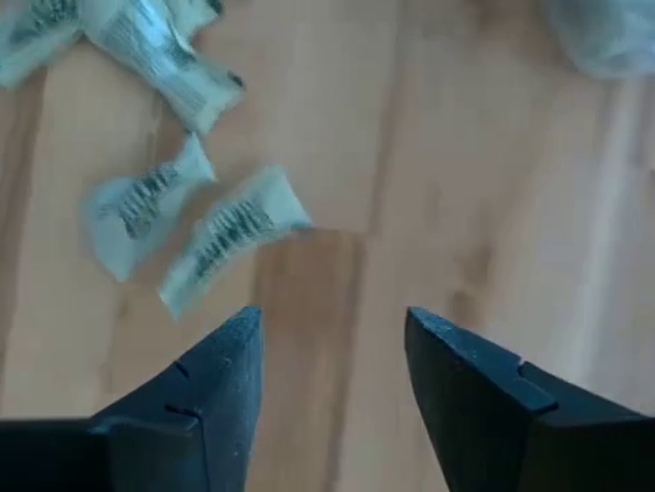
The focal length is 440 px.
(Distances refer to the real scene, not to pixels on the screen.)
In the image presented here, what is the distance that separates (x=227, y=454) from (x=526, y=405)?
4.6 cm

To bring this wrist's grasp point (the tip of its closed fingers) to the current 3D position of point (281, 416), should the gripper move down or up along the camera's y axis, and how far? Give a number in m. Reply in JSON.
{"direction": "down", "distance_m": 0.046}

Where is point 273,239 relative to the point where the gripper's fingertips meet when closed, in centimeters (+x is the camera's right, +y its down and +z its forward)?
(-2.3, -2.1, 5.5)

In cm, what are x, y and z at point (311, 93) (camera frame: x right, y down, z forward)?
(-0.6, -5.7, 16.5)

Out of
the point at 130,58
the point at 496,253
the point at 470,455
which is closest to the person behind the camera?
the point at 470,455

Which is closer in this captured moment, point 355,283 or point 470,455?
point 470,455

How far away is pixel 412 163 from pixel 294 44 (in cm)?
6.3

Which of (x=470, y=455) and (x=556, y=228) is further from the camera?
(x=556, y=228)

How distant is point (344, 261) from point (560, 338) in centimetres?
8.8

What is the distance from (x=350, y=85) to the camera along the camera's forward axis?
16.6 cm

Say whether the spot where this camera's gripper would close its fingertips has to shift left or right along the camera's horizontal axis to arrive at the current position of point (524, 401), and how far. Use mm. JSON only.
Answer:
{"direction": "right", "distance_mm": 25}

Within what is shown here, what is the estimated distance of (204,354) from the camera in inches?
3.05

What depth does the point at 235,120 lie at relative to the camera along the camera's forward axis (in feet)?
0.536

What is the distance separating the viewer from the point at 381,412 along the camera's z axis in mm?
171

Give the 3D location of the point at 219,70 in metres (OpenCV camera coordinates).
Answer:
(-0.040, -0.065, 0.161)

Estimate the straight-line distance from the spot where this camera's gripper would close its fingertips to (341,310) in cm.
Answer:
5.9

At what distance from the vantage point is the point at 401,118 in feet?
0.552

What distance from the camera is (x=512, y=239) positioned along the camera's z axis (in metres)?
0.173

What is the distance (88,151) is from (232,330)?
0.368 ft

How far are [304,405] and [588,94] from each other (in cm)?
16.0

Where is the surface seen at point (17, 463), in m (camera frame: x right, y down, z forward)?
(-0.025, 0.018, 0.034)

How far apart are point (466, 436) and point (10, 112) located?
0.183 m

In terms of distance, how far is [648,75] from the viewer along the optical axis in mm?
175

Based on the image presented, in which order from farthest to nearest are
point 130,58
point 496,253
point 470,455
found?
point 496,253, point 130,58, point 470,455

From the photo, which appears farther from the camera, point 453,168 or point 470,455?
point 453,168

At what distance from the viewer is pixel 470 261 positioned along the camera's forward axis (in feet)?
0.563

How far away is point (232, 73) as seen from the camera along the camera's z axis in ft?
0.534
